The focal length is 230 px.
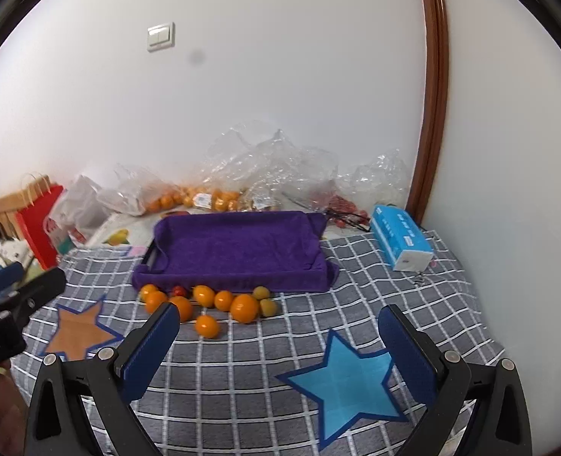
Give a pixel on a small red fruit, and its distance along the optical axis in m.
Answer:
(178, 291), 0.343 m

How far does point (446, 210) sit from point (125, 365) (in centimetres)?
73.5

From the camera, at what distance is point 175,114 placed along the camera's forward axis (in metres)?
0.572

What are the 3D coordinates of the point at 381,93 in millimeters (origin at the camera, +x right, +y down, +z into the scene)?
(289, -388, 545)

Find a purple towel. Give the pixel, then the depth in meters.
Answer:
(237, 245), 0.479 meters

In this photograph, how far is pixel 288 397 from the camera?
22.4 centimetres

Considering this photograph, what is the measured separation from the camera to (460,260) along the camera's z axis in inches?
18.95

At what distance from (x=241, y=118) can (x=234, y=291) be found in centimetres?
46.5

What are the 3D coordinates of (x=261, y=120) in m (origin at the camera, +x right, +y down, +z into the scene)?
(-0.051, -0.298, 0.595)

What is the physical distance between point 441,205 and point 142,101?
3.117 ft

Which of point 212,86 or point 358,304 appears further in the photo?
point 212,86

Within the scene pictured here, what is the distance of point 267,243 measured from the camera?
0.486 m

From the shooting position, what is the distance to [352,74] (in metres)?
0.522

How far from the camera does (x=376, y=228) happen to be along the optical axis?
19.45 inches

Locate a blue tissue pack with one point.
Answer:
(402,237)

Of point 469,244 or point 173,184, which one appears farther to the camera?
point 173,184

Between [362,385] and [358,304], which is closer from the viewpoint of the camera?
[362,385]

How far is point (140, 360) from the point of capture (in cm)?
6.4

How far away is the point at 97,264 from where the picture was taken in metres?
0.399

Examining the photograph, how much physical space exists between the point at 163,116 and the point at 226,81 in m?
0.213
